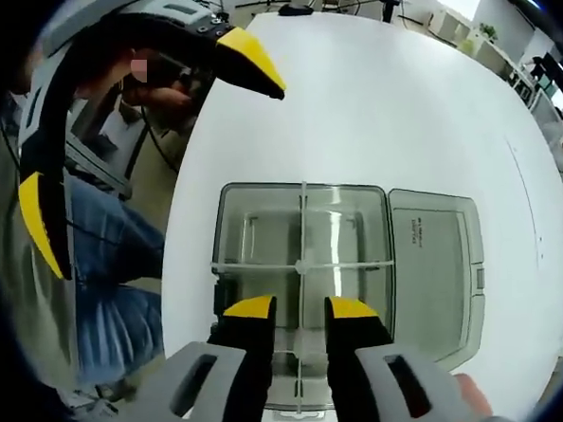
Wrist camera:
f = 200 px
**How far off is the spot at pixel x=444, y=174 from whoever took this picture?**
approx. 0.176 meters

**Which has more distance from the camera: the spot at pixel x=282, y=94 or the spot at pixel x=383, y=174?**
the spot at pixel x=383, y=174

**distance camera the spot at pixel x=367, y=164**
approx. 0.186 meters

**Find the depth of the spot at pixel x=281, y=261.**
approx. 0.164 meters

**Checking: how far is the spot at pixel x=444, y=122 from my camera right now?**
approx. 0.201 meters

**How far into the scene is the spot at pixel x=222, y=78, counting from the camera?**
approx. 0.095 meters

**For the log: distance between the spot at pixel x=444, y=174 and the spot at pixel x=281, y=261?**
approx. 0.209 meters

